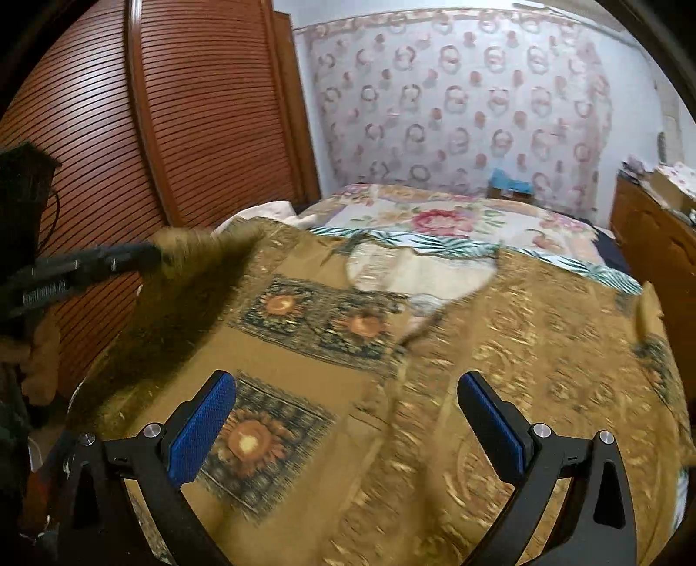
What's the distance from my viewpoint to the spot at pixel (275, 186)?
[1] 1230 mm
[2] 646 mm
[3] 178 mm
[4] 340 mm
1
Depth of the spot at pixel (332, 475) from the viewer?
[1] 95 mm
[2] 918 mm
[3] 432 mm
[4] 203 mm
4
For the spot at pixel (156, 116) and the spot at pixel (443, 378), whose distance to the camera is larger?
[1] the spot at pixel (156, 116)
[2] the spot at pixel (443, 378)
1
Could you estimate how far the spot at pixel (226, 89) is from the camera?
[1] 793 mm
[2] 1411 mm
1
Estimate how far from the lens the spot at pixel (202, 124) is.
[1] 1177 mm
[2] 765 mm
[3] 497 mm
2
